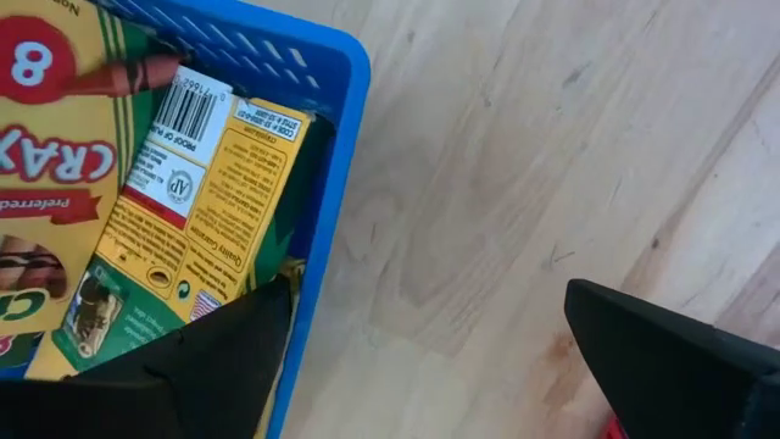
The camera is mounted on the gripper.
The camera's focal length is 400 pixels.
**To get to the yellow Crayola crayon pack @ x=179, y=260, does the blue basket @ x=290, y=61 need to travel up or down in the frame?
A: down B: up**
A: down

**Choose right or left: where is the yellow Crayola crayon pack @ x=179, y=260 relative to the gripper jaws in the photo?
A: right B: left**
B: left

**which way do i move the gripper sideways to get away from the blue basket @ x=290, y=61?
A: left B: right**
B: right

